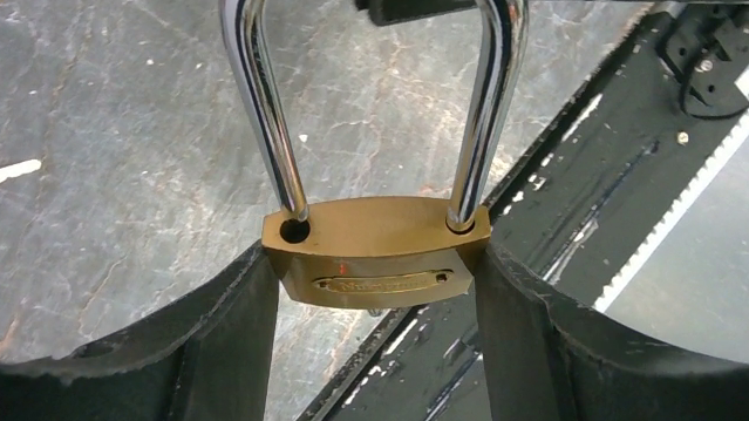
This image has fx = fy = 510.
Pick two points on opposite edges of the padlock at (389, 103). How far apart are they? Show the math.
True span: about 4.9 cm
Opposite edges: (245, 103), (508, 103)
Apparent span = 508 - 245 = 263 px
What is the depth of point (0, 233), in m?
0.28
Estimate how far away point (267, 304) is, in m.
0.12
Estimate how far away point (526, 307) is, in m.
0.09
